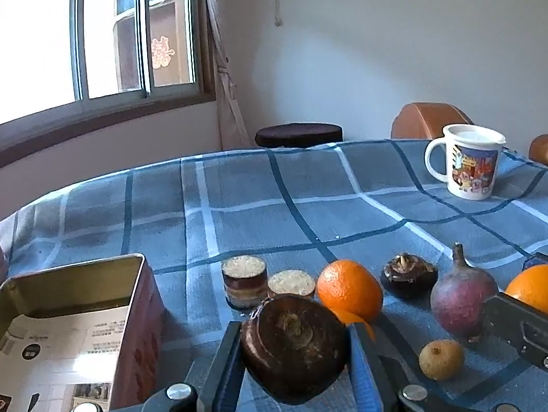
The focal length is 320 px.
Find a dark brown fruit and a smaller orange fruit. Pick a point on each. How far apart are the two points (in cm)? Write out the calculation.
Dark brown fruit: pixel (294, 343), depth ≈ 10.4 cm
Smaller orange fruit: pixel (544, 287), depth ≈ 10.1 cm
Difference in the image plane ≈ 10.3 cm
Depth difference = 10.4 - 10.1 = 0.3 cm
Straight-line distance = sqrt(difference in the image plane^2 + depth difference^2) = sqrt(10.3^2 + 0.3^2) = 10.3 cm
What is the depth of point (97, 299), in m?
0.234
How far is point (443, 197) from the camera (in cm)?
42.8
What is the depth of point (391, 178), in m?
0.460
